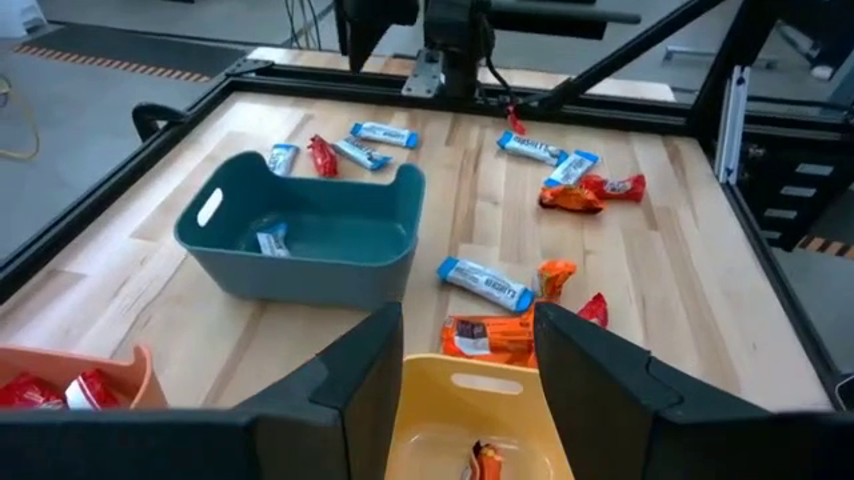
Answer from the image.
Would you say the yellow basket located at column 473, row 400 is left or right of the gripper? Going by the photo, right.
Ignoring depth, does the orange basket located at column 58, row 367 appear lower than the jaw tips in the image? Yes.
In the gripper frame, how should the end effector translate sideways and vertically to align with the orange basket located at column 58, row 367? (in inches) In gripper coordinates, pointing the fingers straight at the orange basket located at column 58, row 367 calls for a shift of 11.0 in left and 5.2 in down.
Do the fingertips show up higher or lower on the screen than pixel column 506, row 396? In the frame, the fingertips appear higher than pixel column 506, row 396.
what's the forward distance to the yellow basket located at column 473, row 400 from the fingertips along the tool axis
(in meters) Roughly 0.146 m ahead of the tips.
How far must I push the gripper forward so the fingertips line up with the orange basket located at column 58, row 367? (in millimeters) 161 mm along the approach axis.
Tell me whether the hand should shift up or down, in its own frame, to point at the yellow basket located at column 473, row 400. In the tool frame, pointing straight at the yellow basket located at column 473, row 400 requires the gripper to move down.
